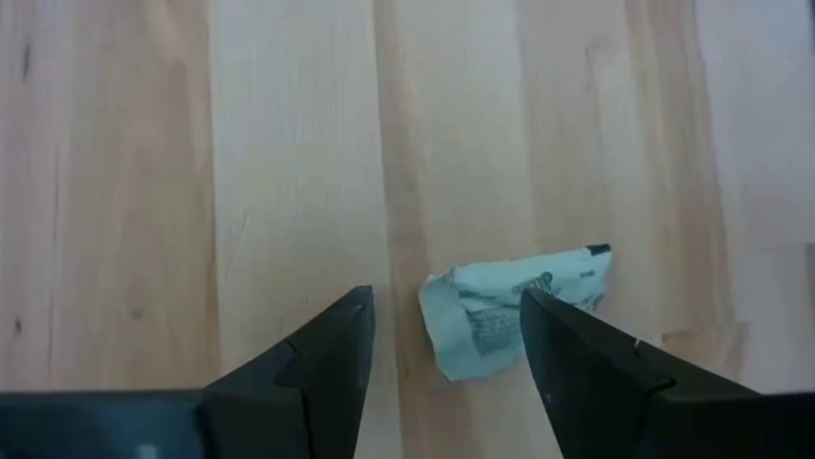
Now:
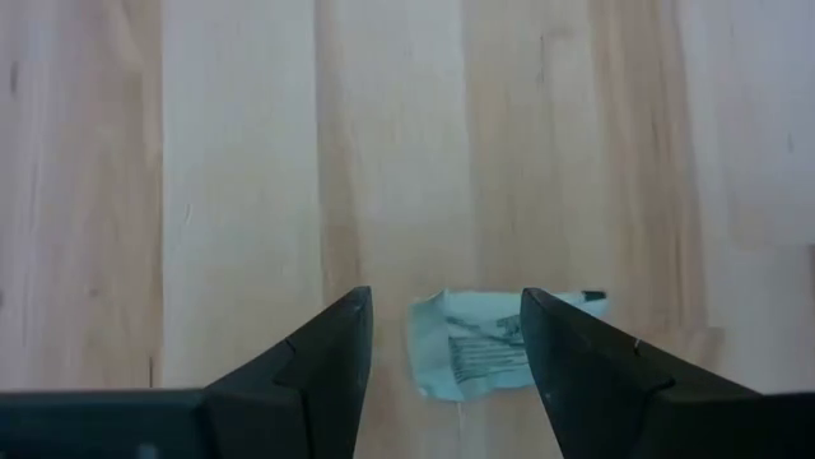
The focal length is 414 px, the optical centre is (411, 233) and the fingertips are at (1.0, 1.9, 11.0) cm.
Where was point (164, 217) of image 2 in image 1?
[218, 222]
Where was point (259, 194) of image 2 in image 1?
[320, 194]
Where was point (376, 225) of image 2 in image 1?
[439, 221]
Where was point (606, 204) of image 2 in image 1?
[647, 206]
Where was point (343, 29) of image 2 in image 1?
[405, 30]
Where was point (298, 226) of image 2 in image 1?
[363, 224]
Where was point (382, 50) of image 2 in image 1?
[444, 52]
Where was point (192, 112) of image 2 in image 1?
[245, 111]
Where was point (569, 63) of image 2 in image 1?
[611, 72]
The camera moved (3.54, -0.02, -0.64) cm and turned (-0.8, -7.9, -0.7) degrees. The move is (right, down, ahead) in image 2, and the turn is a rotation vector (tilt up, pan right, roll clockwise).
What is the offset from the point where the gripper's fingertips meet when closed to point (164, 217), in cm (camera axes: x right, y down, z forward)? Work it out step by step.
Match in image 1: (218, 222)
Lens distortion: small
Without the rotation = (218, 222) rotated by (0.8, 7.9, 0.7) degrees = (284, 215)
Shift in x = 284 - 164 = 120 px
Pixels from centre = 284 - 411 = -127 px
Depth = (focal length * move right - pixels from centre * move ahead) / shift = (414 * 3.54 - (-127) * (-0.64)) / 120 = (1465.56 - 81.28) / 120 = 1384.28 / 120 = 11.5 cm
Right of the camera = (x - centre x) * depth / focal length = (164 - 411) * 11.5 / 414 = -6.9 cm
Down from the camera = (y - centre y) * depth / focal length = (217 - 233) * 11.5 / 414 = -0.4 cm
From the fingertips = (right, down, depth) - fingertips = (-6.9, -0.4, 11.5) - (1.0, 1.9, 11.0) = (-7.9, -2.3, 0.5) cm
Would the fingertips close on that exact spot? no
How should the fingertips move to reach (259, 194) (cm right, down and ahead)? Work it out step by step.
Match in image 1: (320, 194)
Lens distortion: small
Without the rotation = (320, 194) rotated by (0.8, 7.9, 0.7) degrees = (379, 188)
Shift in x = 379 - 259 = 120 px
Pixels from centre = 379 - 411 = -32 px
Depth = (focal length * move right - pixels from centre * move ahead) / shift = (414 * 3.54 - (-32) * (-0.64)) / 120 = (1465.56 - 20.48) / 120 = 1445.08 / 120 = 12.0 cm
Right of the camera = (x - centre x) * depth / focal length = (259 - 411) * 12.0 / 414 = -4.4 cm
Down from the camera = (y - centre y) * depth / focal length = (194 - 233) * 12.0 / 414 = -1.1 cm
From the fingertips = (right, down, depth) - fingertips = (-4.4, -1.1, 12.0) - (1.0, 1.9, 11.0) = (-5.4, -3.0, 1.0) cm
Would the fingertips close on that exact spot? no
